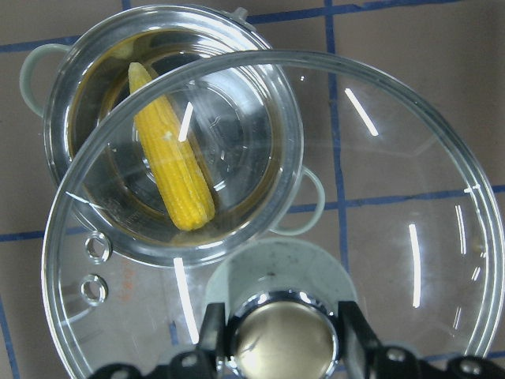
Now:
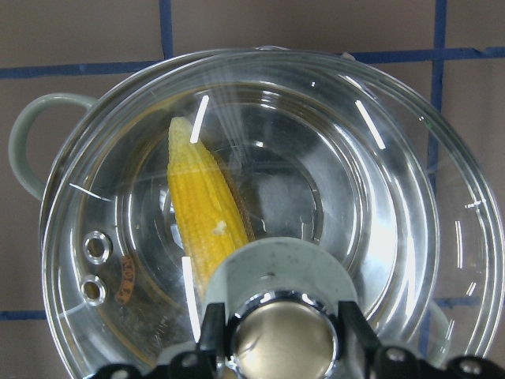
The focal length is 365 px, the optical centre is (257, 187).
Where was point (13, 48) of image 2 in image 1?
[14, 27]
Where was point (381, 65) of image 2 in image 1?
[287, 21]
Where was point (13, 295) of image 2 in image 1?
[24, 218]
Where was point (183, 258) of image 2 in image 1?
[142, 161]
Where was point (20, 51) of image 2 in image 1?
[19, 29]
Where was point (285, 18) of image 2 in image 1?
out of view
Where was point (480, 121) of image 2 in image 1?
[365, 59]
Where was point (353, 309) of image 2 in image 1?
on the gripper
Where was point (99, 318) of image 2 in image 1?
[83, 190]
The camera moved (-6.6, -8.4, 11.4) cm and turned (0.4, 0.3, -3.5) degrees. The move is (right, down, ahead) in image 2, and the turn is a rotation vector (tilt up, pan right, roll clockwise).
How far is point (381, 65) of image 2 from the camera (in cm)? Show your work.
In image 1: (287, 21)
Lens distortion: small
With the camera's turn undone = (287, 21) rotated by (-0.4, -0.3, 3.5) degrees = (295, 26)
Parallax in x = 295 - 381 = -86 px
Pixels from centre = 295 - 257 = 38 px
Depth = (focal length · move right - pixels from centre · move ahead) / parallax = (365 · (-6.6) - 38 · 11.4) / (-86) = (-2409 - 433.2) / (-86) = -2842.2 / (-86) = 33.0 cm
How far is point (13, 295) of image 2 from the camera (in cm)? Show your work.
In image 1: (24, 218)
Lens distortion: small
With the camera's turn undone = (24, 218) rotated by (-0.4, -0.3, 3.5) degrees = (20, 206)
Parallax in y = 206 - 295 = -89 px
Pixels from centre = 206 - 187 = 19 px
Depth = (focal length · move down - pixels from centre · move ahead) / parallax = (365 · (-8.4) - 19 · 11.4) / (-89) = (-3066 - 216.6) / (-89) = -3282.6 / (-89) = 36.9 cm
